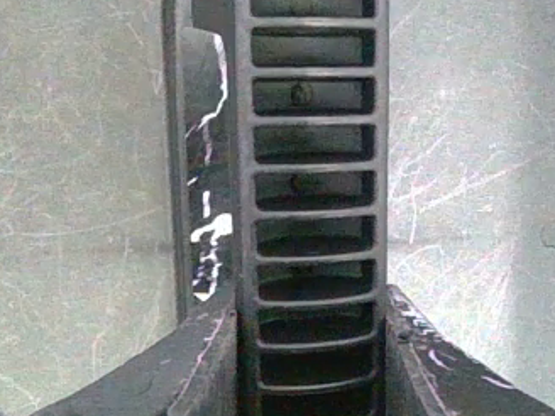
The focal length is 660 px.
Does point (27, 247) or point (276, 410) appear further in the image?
point (27, 247)

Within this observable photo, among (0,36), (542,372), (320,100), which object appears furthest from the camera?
(542,372)

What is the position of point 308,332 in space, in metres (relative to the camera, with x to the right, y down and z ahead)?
(0.006, 0.022, 0.117)

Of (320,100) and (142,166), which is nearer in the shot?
(320,100)

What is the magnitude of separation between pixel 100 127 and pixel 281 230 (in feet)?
0.19

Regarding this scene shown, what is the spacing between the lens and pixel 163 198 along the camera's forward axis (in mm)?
155

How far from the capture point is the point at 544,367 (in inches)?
6.66

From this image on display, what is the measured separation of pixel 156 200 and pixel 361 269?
0.06m

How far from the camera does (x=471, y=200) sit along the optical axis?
15.9 centimetres

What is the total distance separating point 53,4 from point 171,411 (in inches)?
4.08

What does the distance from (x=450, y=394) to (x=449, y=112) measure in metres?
0.09

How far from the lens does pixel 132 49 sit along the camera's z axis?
0.495 feet

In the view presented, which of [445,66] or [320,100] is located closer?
[320,100]

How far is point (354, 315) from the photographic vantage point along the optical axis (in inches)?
4.74

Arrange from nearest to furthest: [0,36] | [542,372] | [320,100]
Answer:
[320,100] < [0,36] < [542,372]

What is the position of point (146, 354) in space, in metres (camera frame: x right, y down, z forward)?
(-0.019, 0.022, 0.099)

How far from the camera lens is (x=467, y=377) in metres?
0.09

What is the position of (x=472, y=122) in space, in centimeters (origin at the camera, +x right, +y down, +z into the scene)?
(4.7, -2.1, 15.7)

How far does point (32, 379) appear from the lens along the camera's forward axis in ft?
0.52

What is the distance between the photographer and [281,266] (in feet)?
0.38

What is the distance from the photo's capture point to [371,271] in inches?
4.63

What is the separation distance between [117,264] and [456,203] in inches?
3.21

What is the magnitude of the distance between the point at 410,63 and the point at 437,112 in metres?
0.01
